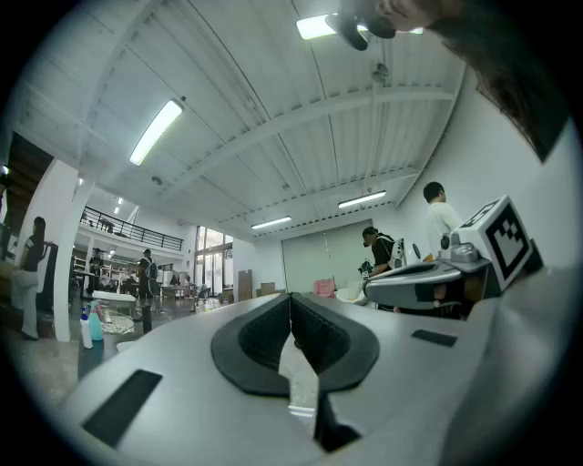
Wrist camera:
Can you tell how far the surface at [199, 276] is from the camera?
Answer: The surface at [199, 276] sits about 205.8 inches away.
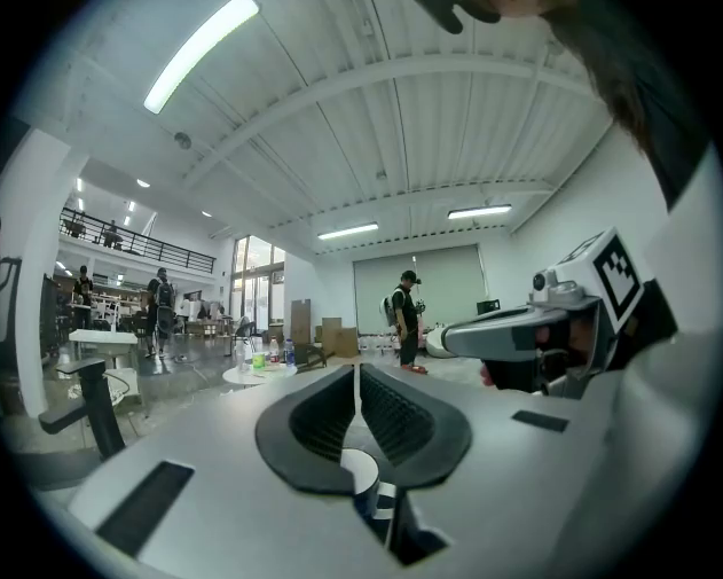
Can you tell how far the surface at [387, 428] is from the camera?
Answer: The surface at [387, 428] sits about 2.8 inches away.
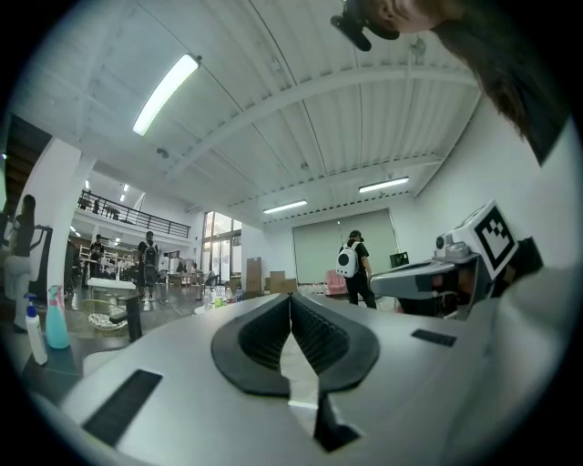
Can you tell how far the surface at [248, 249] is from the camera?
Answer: The surface at [248, 249] sits about 214.2 inches away.
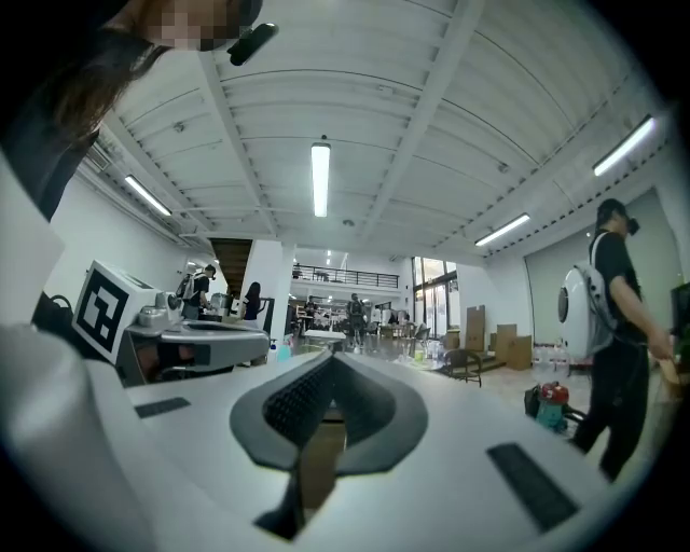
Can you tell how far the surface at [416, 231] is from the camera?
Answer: The surface at [416, 231] sits about 120.9 inches away.
